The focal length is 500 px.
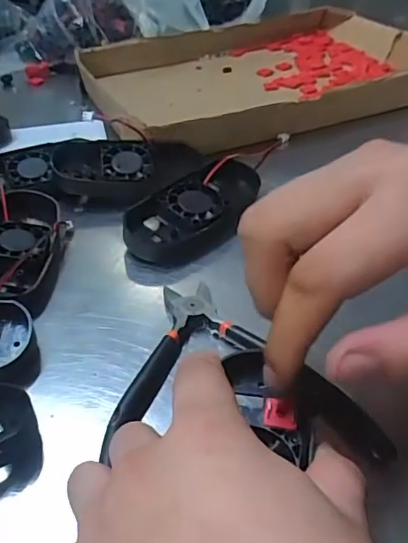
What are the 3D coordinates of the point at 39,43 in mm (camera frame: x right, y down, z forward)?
(-202, -268, 629)

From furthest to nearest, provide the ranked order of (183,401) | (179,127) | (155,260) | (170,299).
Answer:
(179,127) → (155,260) → (170,299) → (183,401)

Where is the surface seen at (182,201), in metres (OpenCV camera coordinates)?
(-0.018, -0.046, 0.364)

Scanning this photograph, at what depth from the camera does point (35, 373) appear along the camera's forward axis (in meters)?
0.26

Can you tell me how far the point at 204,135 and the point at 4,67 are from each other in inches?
12.90

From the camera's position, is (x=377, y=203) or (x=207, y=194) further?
(x=207, y=194)

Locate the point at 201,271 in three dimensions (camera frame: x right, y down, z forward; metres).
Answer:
(-0.004, 0.002, 0.335)

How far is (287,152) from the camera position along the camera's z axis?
465mm

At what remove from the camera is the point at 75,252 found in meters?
0.34

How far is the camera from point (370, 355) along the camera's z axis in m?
0.17

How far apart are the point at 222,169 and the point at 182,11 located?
458mm

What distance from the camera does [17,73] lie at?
62.5cm

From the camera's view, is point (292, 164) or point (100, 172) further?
point (292, 164)

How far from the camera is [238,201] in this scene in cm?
37.8

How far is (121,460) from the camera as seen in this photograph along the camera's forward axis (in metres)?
0.16

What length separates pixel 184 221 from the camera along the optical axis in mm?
351

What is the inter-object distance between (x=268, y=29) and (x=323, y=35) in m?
0.07

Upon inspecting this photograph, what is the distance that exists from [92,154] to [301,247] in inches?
10.36

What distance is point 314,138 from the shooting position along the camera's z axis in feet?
1.59

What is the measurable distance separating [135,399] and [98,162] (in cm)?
22.8

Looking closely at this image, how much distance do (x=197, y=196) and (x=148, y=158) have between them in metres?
0.06

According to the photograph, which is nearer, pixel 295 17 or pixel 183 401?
pixel 183 401

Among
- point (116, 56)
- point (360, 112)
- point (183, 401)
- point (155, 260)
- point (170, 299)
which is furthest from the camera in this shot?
point (116, 56)
